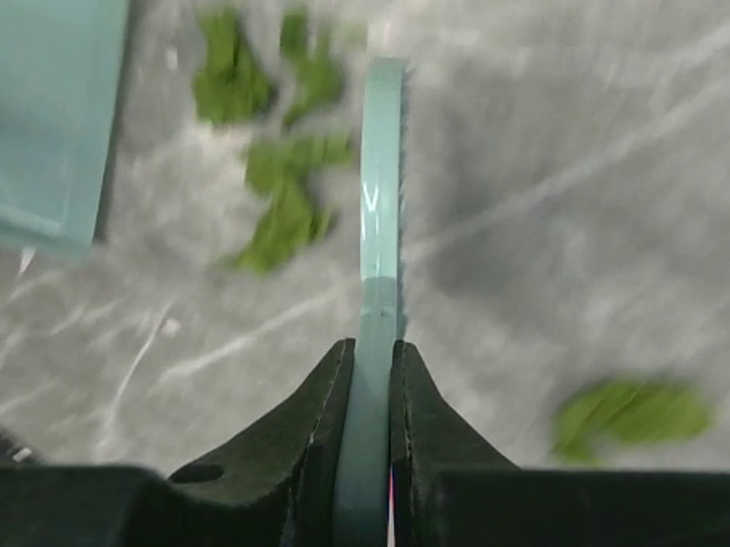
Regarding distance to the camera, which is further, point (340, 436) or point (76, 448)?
point (76, 448)

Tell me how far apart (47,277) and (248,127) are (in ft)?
0.48

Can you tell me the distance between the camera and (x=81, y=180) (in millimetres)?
338

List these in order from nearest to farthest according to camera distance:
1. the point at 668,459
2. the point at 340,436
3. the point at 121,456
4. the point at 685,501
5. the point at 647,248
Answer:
the point at 685,501, the point at 340,436, the point at 647,248, the point at 668,459, the point at 121,456

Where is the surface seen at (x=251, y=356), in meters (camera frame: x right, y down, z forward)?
(-0.063, 0.046, 0.356)

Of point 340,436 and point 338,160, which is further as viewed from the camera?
point 338,160

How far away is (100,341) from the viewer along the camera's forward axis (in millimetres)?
368

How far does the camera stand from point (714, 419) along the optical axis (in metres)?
0.32

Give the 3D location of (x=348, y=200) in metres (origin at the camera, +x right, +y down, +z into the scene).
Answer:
(-0.008, -0.037, 0.319)

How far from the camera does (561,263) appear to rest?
31.1 centimetres

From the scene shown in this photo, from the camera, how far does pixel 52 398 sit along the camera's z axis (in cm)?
38.7

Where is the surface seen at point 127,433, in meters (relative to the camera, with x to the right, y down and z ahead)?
(-0.142, 0.096, 0.386)

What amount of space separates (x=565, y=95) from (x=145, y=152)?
20.9 centimetres

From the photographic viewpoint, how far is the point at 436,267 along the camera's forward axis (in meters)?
0.32

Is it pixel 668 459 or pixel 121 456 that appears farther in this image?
pixel 121 456

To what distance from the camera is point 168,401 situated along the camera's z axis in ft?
1.23

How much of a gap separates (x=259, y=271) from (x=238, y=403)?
0.271 feet

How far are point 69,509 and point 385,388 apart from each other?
0.280 ft

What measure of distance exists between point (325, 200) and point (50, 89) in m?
0.15

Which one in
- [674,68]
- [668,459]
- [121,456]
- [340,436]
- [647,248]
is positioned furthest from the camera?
[121,456]

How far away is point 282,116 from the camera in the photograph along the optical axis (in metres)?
0.31

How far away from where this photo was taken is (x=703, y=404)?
1.029 feet

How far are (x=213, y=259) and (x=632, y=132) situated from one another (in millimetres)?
220
